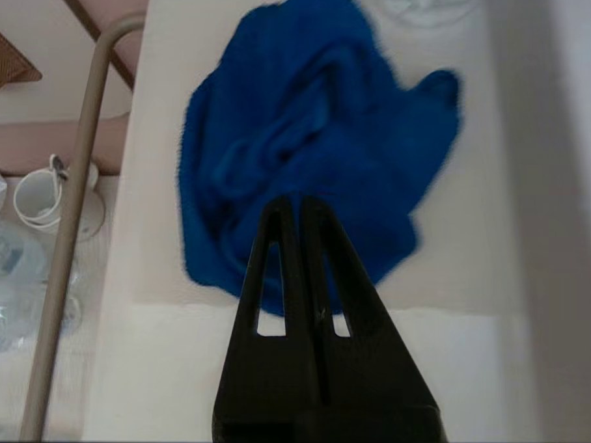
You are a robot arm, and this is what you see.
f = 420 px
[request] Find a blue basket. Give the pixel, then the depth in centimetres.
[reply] No blue basket in view.
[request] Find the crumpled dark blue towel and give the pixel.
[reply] (x=316, y=136)
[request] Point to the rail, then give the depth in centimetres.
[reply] (x=68, y=247), 27 cm
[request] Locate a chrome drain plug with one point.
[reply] Can't see any chrome drain plug.
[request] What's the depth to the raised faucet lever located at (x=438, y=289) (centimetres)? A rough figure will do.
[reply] Raised faucet lever not visible.
